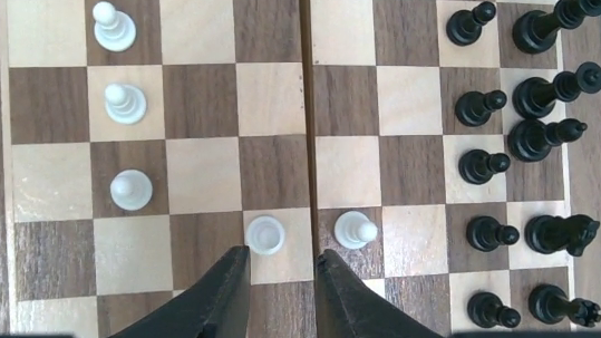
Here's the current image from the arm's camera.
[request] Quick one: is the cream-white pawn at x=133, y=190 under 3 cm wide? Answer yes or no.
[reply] yes
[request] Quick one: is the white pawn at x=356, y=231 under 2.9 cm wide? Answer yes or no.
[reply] yes
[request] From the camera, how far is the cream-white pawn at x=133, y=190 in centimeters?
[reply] 18.9 cm
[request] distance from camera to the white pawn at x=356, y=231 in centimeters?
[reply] 19.7 cm
